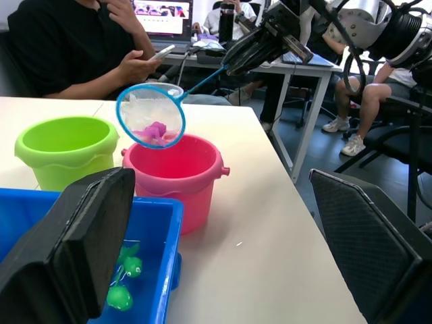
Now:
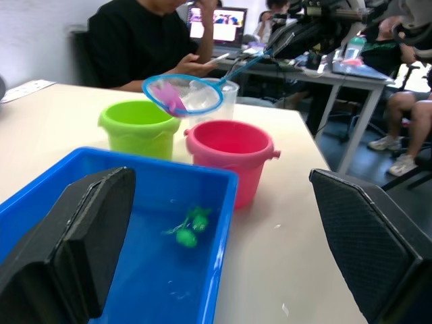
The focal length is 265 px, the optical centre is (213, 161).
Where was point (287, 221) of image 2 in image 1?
[245, 239]
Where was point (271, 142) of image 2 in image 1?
[220, 157]
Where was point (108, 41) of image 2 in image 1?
[36, 42]
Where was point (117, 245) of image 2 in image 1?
on the gripper
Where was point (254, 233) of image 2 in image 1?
[210, 260]
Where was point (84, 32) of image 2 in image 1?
[5, 31]
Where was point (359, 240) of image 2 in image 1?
on the gripper
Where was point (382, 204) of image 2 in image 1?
on the gripper
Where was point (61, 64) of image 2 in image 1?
out of view
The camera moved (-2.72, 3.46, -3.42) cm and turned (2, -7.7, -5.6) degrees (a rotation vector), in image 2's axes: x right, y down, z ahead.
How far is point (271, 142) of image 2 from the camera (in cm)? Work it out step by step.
Same point in image 1: (220, 157)
Lens distortion: small
Corrected for the turn = (220, 157) rotated by (-2, 7.7, 5.6) degrees = (256, 169)
Shift in y = 169 - 142 = 27 px
Pixels from centre = 169 - 161 = 8 px
Depth = (focal length × move down - pixels from centre × move ahead) / shift = (265 × 3.46 - 8 × (-3.42)) / 27 = (916.9 - (-27.36)) / 27 = 944.26 / 27 = 35.0 cm
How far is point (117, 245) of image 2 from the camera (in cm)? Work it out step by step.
Same point in image 1: it moves with the camera, so can't triangulate
Depth by eye ≈ 8.0 cm
